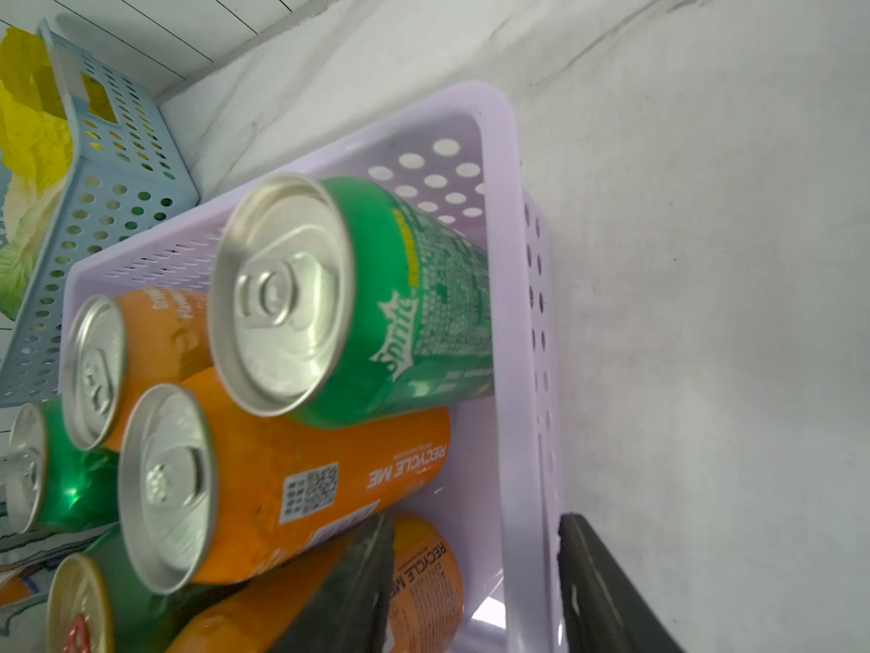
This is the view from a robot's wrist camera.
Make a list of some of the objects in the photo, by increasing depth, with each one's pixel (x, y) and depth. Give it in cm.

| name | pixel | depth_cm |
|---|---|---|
| green soda can | [335, 303] | 7.8 |
| orange soda can | [211, 491] | 9.6 |
| green soda can | [97, 602] | 12.3 |
| orange soda can | [116, 350] | 13.0 |
| orange soda can | [426, 606] | 15.3 |

